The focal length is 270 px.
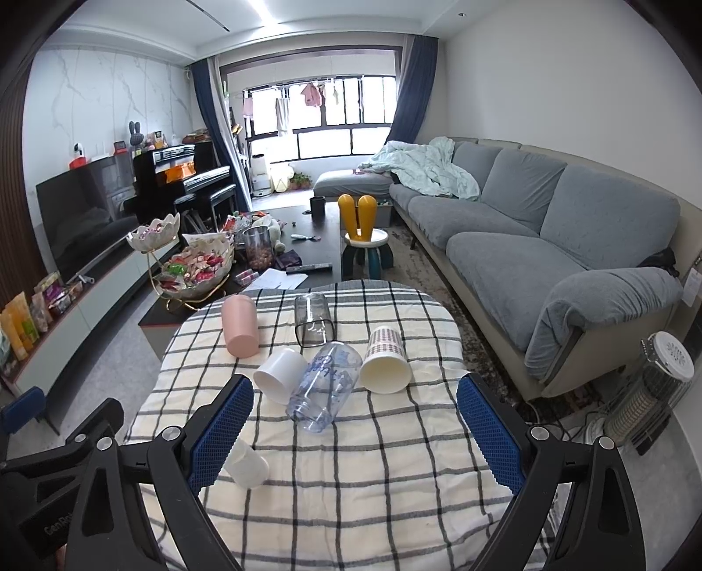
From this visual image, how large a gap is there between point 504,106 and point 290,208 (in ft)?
6.52

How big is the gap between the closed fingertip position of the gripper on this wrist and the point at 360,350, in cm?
33.5

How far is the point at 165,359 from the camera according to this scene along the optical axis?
17.30 inches

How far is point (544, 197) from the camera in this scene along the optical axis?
3.824ft

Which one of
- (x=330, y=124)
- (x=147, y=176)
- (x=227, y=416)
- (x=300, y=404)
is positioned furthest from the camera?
(x=330, y=124)

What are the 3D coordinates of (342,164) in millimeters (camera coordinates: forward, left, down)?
(4265, 227, -2403)

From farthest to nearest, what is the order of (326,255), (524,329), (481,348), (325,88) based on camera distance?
(325,88) → (481,348) → (326,255) → (524,329)

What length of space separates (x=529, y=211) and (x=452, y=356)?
1.36 meters

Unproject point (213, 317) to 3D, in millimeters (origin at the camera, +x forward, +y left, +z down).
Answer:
(550, 318, 34)

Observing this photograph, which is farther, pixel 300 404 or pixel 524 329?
pixel 524 329

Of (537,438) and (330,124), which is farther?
(330,124)

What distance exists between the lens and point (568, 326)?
0.46 meters

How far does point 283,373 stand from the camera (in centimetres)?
34.7

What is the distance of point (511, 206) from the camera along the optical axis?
55.57 inches

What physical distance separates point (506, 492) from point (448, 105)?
3659mm

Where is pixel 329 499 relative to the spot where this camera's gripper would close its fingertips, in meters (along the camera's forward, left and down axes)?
(0.123, 0.031, 0.192)

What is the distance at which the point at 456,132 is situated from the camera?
2513 mm

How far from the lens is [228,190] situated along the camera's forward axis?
2640mm

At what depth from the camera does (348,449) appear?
0.31 meters

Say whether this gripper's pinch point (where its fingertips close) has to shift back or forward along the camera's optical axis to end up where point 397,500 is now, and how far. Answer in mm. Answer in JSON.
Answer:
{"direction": "forward", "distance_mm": 118}

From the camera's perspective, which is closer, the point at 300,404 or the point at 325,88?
the point at 300,404

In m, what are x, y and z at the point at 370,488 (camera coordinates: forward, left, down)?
(0.263, -0.018, 0.218)

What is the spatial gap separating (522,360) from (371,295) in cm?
51.4

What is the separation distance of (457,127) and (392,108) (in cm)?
188.7

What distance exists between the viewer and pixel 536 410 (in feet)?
2.52

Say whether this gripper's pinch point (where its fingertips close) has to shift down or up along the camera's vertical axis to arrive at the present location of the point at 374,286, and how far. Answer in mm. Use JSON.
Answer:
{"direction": "up", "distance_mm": 75}

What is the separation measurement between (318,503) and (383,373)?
0.642ft
